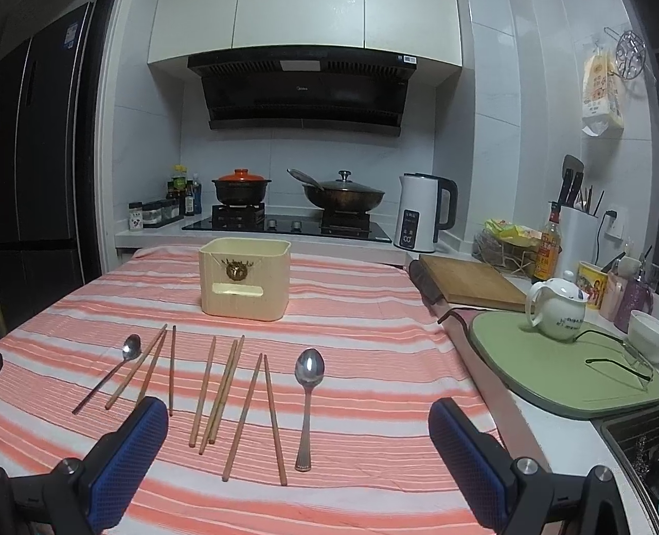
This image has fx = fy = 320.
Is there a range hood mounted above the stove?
Yes, a range hood is mounted above the stove.
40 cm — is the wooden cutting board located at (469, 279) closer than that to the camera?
No
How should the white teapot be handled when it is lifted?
Gently, keeping it upright.
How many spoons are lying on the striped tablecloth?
Two spoons.
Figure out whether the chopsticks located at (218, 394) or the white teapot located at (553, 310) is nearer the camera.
chopsticks
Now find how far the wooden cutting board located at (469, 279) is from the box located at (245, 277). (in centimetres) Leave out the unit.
48.6
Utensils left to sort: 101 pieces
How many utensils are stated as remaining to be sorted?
There are 101 pieces left to sort.
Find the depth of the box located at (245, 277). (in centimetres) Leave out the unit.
54.4
